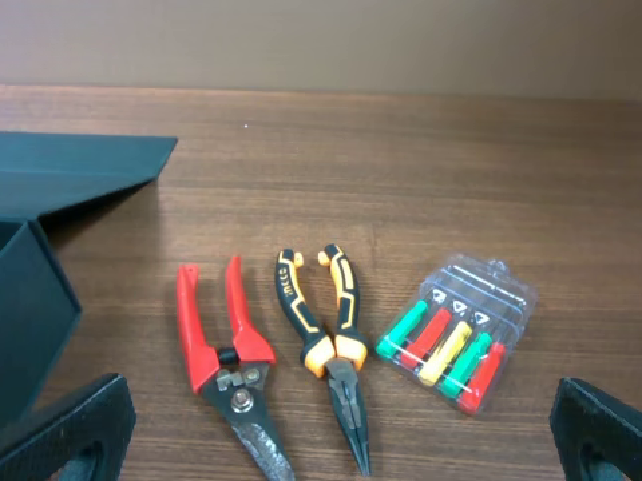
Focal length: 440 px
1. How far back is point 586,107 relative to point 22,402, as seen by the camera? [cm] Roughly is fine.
33 centimetres.
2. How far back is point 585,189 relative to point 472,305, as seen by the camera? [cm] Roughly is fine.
14 centimetres.
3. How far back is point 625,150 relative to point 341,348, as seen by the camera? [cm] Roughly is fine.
23 centimetres.
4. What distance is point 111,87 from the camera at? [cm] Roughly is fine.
58 centimetres.
